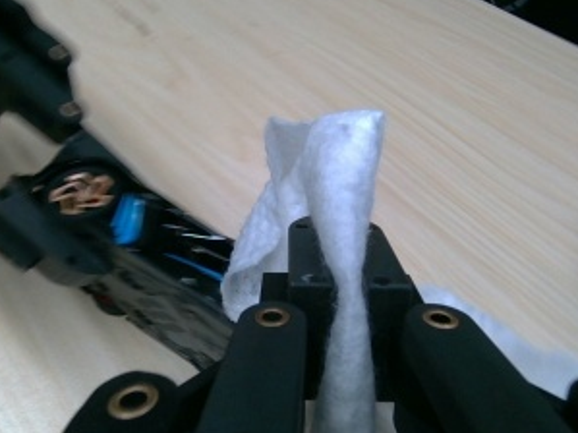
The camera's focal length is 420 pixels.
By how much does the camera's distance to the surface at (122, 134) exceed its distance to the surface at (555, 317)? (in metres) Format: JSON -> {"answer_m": 0.041}
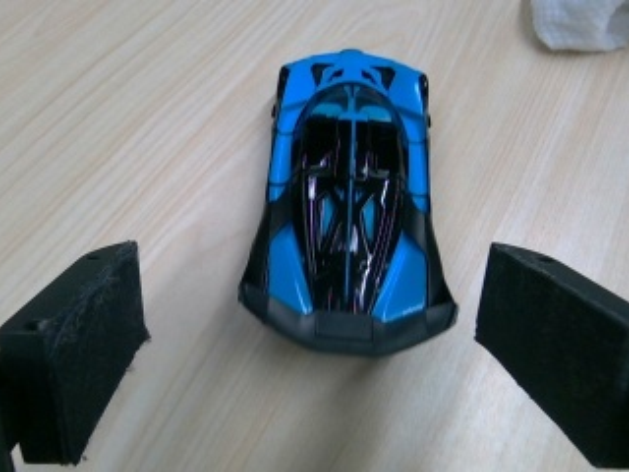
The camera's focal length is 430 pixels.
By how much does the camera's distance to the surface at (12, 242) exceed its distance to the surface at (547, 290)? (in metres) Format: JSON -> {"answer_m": 0.092}
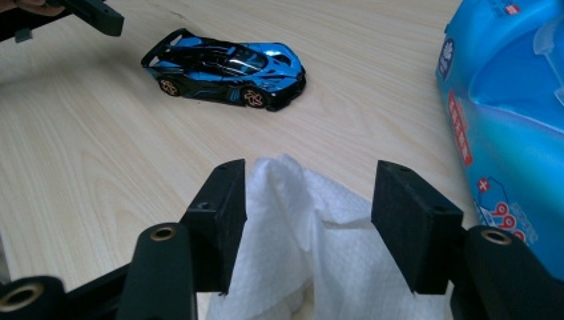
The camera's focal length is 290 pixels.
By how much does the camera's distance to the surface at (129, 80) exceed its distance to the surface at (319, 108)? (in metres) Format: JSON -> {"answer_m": 0.071}
